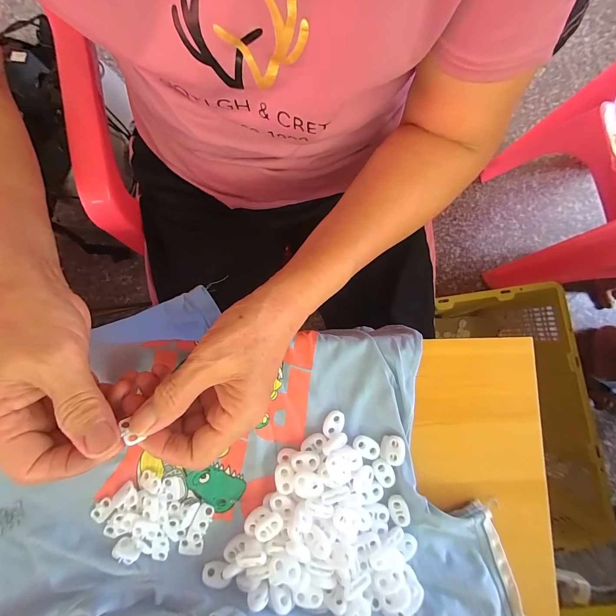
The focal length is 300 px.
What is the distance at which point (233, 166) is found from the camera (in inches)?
12.57

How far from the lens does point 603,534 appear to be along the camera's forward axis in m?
0.526

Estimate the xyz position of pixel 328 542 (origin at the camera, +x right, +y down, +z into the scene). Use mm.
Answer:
(15, 174, 221)

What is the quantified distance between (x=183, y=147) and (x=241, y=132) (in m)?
0.093

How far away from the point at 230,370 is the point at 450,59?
24.2cm

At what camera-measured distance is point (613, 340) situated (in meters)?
0.758

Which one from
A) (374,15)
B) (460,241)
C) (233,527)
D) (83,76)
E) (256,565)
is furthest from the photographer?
(460,241)

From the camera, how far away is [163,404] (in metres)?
0.180

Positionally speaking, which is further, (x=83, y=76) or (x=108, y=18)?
(x=83, y=76)

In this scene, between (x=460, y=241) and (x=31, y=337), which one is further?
(x=460, y=241)

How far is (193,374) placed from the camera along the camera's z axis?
181 millimetres

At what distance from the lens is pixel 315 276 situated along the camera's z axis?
216 mm

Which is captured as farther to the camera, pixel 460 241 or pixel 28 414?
pixel 460 241

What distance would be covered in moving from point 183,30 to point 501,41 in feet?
0.612

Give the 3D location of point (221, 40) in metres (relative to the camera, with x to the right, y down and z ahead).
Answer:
(-0.051, -0.159, 0.177)

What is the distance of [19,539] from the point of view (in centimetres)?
22.9

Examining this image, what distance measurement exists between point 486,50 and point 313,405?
0.875 ft

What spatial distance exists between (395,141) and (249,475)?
305 millimetres

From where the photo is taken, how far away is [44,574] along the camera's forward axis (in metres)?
0.226

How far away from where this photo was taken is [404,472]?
9.54 inches

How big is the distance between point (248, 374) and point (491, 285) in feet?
2.548

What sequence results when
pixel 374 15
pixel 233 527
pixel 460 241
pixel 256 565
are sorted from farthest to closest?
pixel 460 241 > pixel 233 527 > pixel 256 565 > pixel 374 15

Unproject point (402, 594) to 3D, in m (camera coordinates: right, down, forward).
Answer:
(0.069, 0.209, 0.219)
